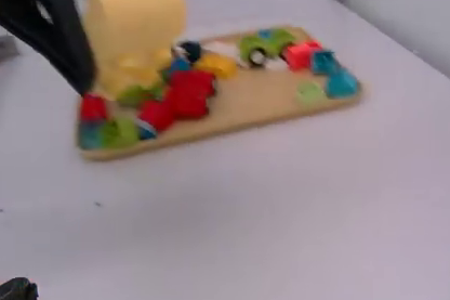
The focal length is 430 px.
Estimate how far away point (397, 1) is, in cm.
70.5
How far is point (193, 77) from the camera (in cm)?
56.4
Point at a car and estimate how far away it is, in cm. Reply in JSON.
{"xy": [263, 47], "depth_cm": 62.9}
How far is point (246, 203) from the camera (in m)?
0.424
